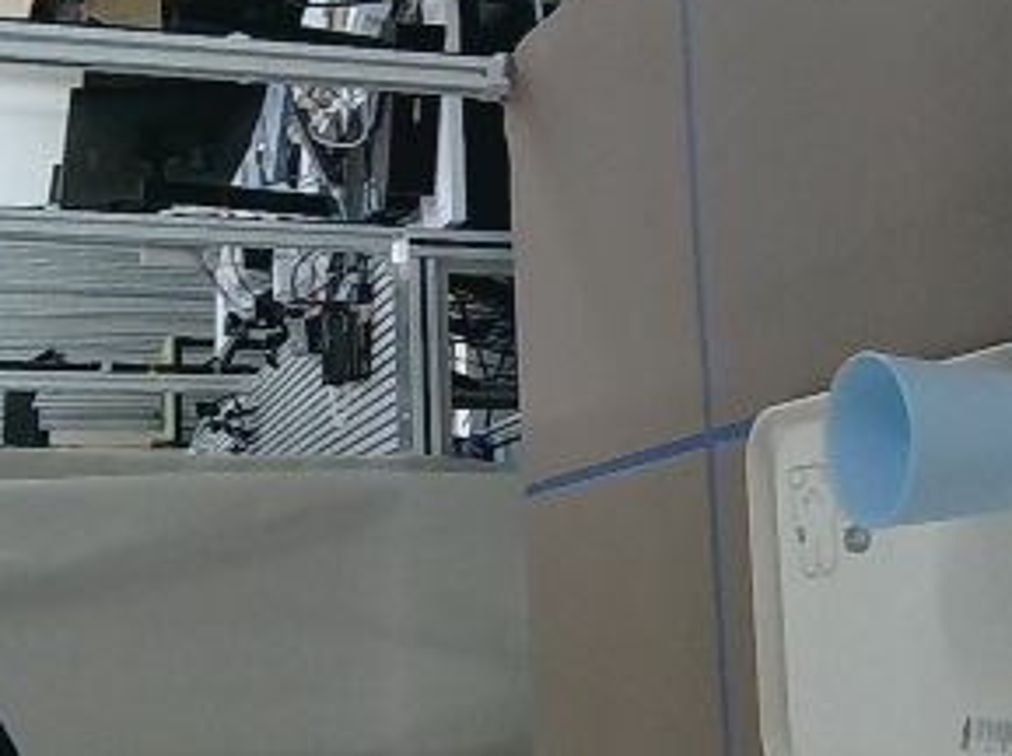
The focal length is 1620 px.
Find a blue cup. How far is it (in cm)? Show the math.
Pixel: (929, 442)
Opposite edges: (945, 365), (945, 516)
Apparent span = 516 - 365 = 151 px
Physical span ~ 6.5 cm
Distance from the camera = focal length * physical span / apparent span = 1620 * 6.5 / 151 = 69.7 cm
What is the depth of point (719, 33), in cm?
105.8
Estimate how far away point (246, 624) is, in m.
1.908
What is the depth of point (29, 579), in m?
1.864
